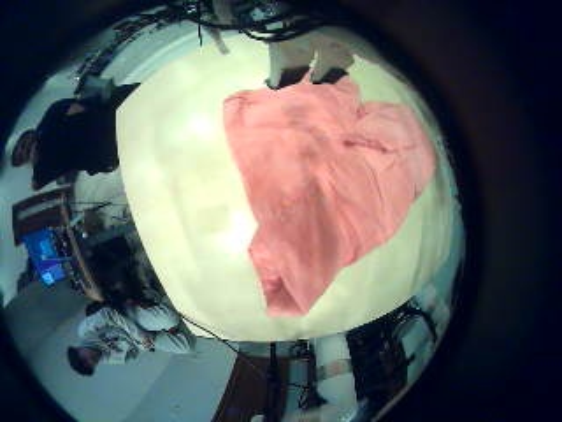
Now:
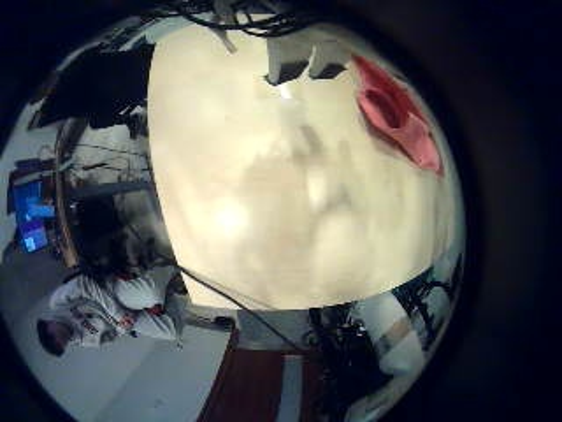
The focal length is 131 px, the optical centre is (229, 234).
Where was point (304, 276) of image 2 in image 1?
[250, 328]
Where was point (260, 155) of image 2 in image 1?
[208, 272]
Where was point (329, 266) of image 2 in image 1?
[264, 325]
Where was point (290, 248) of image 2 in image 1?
[236, 315]
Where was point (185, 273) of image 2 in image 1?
[183, 320]
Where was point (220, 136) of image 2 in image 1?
[184, 258]
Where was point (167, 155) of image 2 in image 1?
[158, 261]
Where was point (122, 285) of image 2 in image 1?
[141, 313]
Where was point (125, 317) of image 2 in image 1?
[146, 338]
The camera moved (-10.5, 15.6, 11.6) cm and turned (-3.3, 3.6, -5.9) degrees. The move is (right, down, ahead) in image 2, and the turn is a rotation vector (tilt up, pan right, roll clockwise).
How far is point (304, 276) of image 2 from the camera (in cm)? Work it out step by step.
In image 1: (250, 328)
Lens distortion: too large to triangulate
Estimated depth ≈ 18.0 cm
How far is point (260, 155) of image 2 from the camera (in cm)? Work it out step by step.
In image 1: (208, 272)
Lens distortion: too large to triangulate
Estimated depth ≈ 14.5 cm
